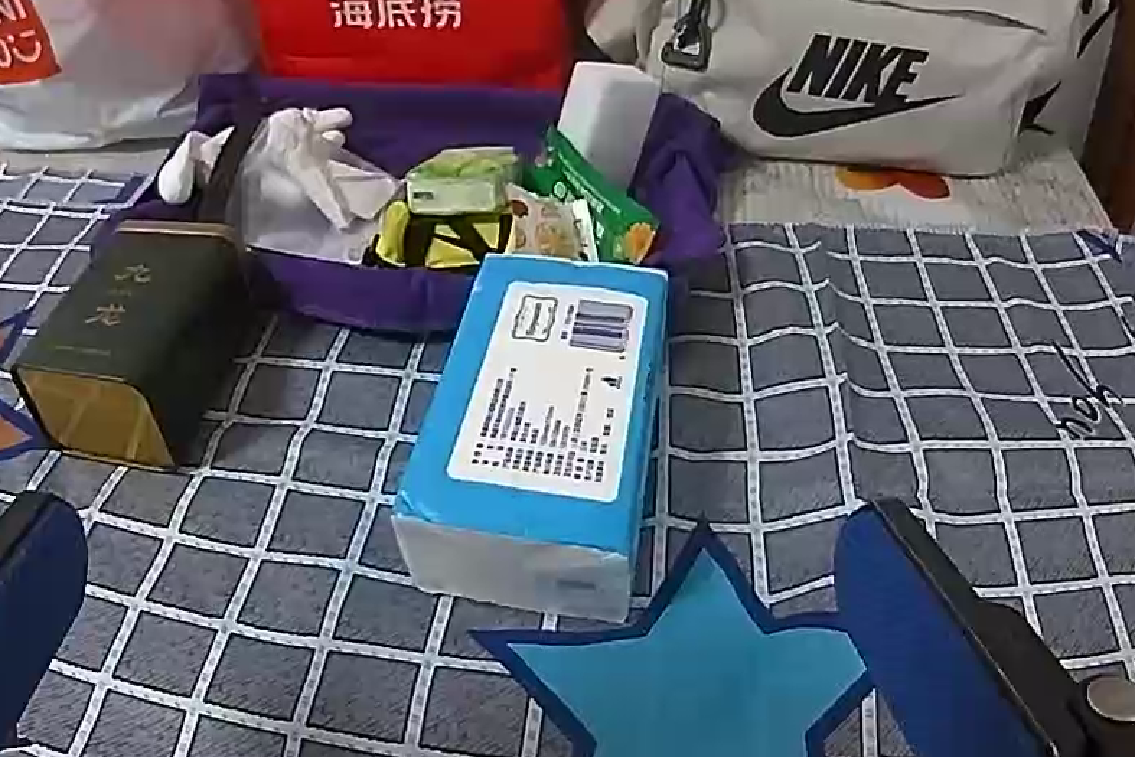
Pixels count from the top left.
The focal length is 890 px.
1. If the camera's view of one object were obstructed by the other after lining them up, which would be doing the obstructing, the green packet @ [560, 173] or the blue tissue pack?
the blue tissue pack
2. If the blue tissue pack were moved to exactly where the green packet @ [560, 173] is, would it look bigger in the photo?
no
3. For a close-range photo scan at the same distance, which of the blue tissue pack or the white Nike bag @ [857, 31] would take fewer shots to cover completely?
the blue tissue pack
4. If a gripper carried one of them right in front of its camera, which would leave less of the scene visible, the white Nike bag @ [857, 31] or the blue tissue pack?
the white Nike bag
